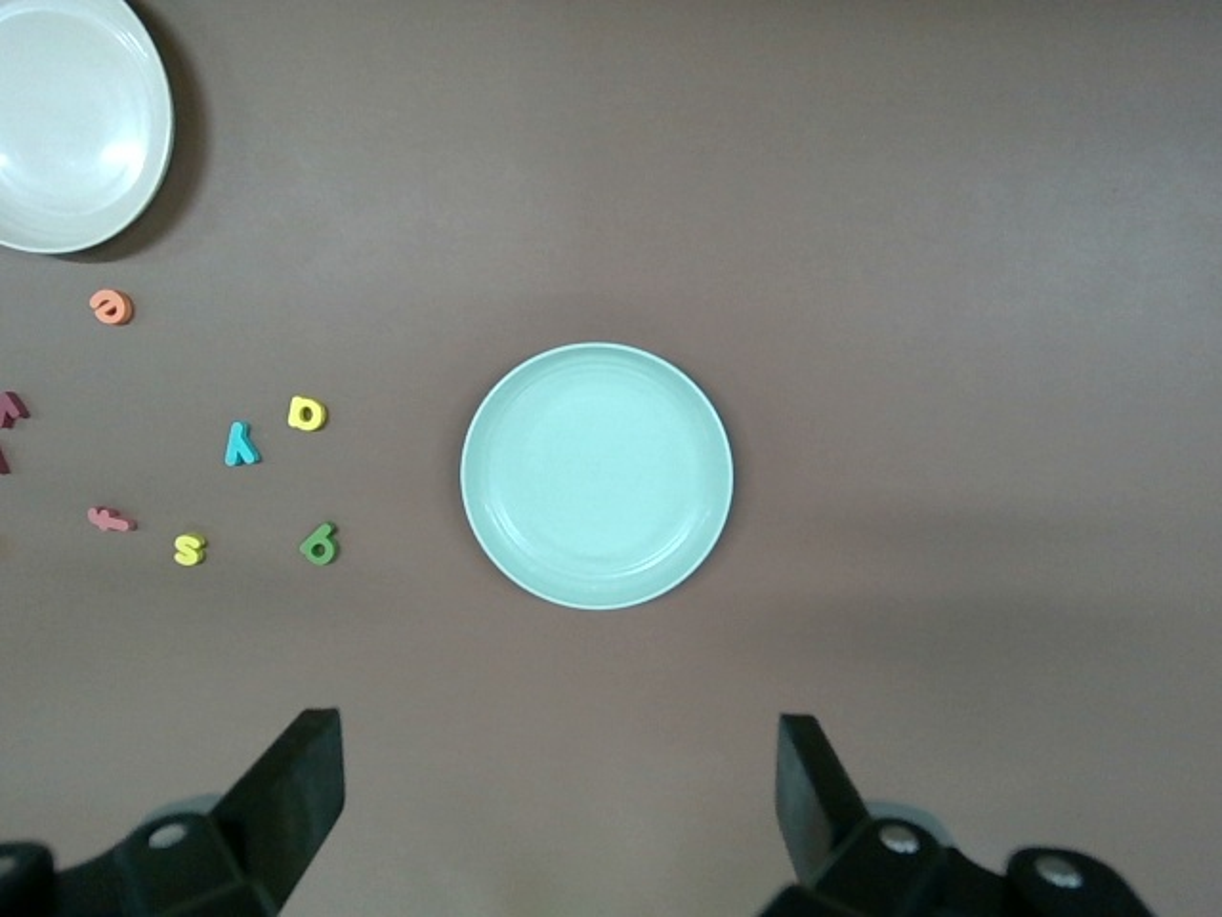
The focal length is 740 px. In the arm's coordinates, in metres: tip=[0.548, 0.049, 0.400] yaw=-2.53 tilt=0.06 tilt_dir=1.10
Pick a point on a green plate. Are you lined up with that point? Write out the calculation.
Green plate: at (596, 476)
Where the gripper would land: (624, 464)
Offset right in the picture ≈ -0.021 m
Offset up in the picture ≈ -0.009 m
Picture right, in the arm's axes = (cos(yaw), sin(yaw)) = (cos(-2.53), sin(-2.53)) = (-0.819, -0.574)
Picture up, in the arm's axes = (-sin(yaw), cos(yaw)) = (0.574, -0.819)
Move = offset right × picture right + offset up × picture up = -0.021 × (-0.819, -0.574) + (-0.009) × (0.574, -0.819) = (0.012, 0.019) m
New position = tip + move = (0.548, 0.049) + (0.012, 0.019) = (0.560, 0.068) m
Distance to move = √(0.012² + 0.019²) = 0.022 m
Lined up (within 0.02 m)? 0.022 ≥ 0.02, so no
